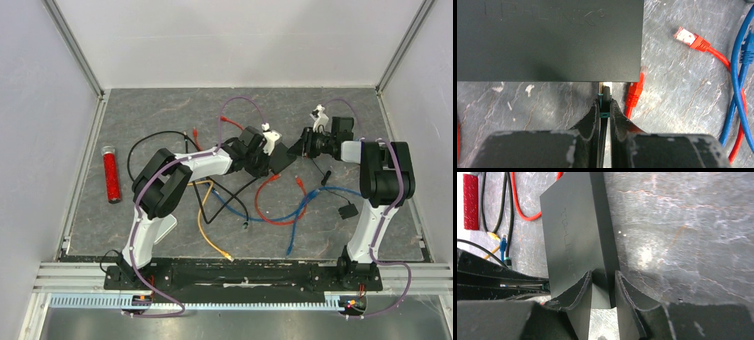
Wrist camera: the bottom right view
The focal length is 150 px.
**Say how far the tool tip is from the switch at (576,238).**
The gap between the jaw tips and the switch at (576,238) is about 2 inches.

